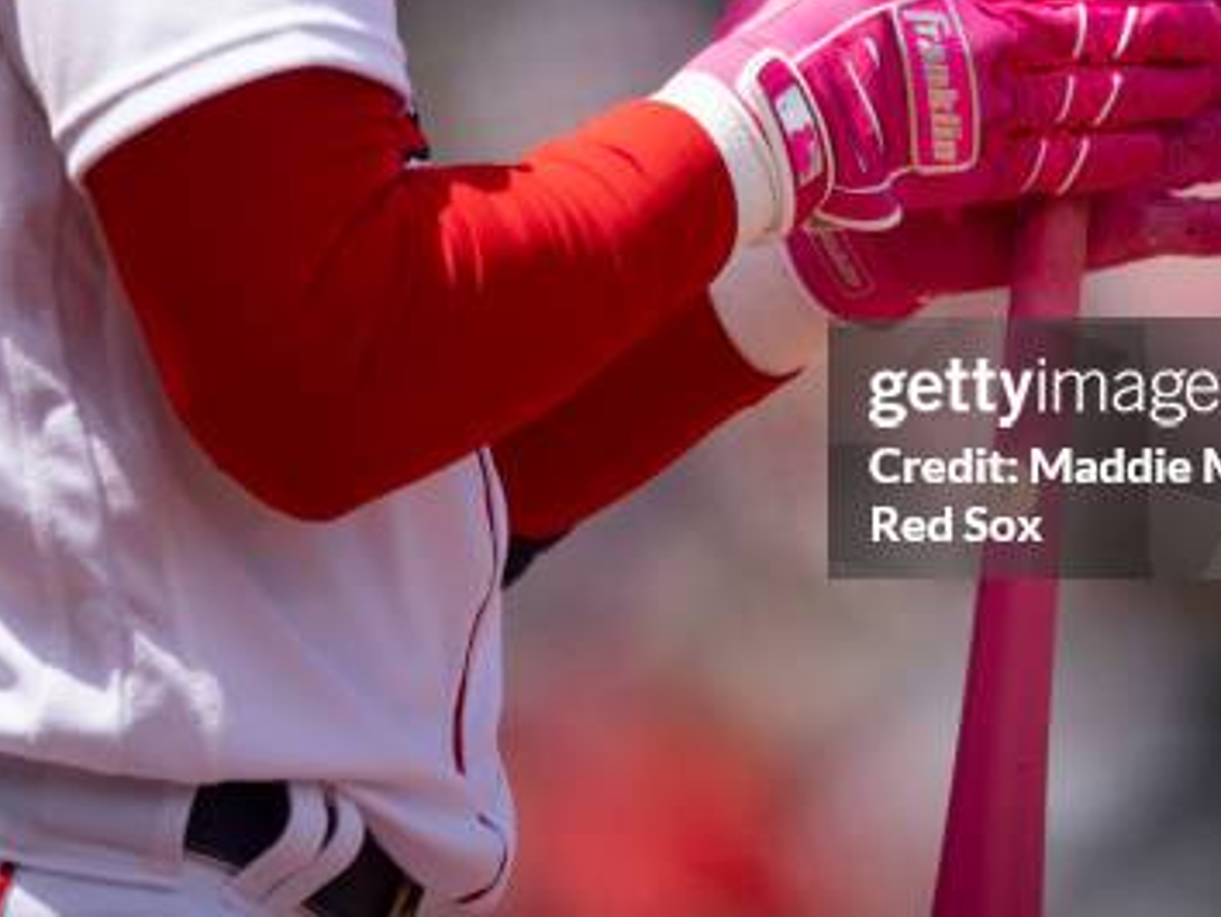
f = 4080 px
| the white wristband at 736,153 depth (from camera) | 133 cm |
